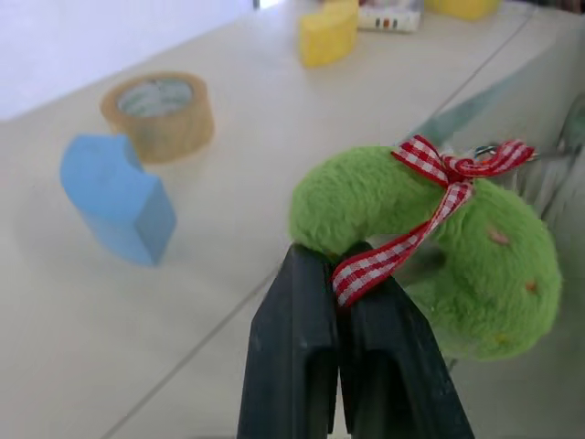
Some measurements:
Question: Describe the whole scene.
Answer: A dark gripper is at a pale tabletop with a green plush item tied with a checked ribbon in front of it. A roll of tan tape and a blue block sit to the left, with yellow blocks farther back. A pale container with what looks like metal utensils is at the right.

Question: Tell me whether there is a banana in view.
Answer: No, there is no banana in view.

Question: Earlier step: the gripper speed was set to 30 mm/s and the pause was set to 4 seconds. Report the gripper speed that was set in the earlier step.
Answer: 30 mm/s

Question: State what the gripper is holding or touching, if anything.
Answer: A green plush item with a ribbon

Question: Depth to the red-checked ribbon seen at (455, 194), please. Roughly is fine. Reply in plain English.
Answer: Around 79 mm.

